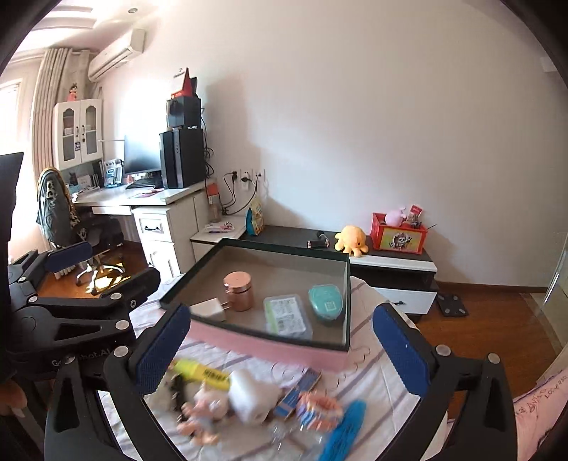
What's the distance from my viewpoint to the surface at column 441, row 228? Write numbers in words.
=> One hundred twenty-six centimetres.
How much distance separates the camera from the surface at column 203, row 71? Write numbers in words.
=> One hundred sixteen centimetres.
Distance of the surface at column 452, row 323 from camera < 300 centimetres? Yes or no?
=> Yes.
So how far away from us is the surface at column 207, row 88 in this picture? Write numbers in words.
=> One hundred twenty-one centimetres.
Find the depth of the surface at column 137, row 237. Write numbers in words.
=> Two hundred centimetres.
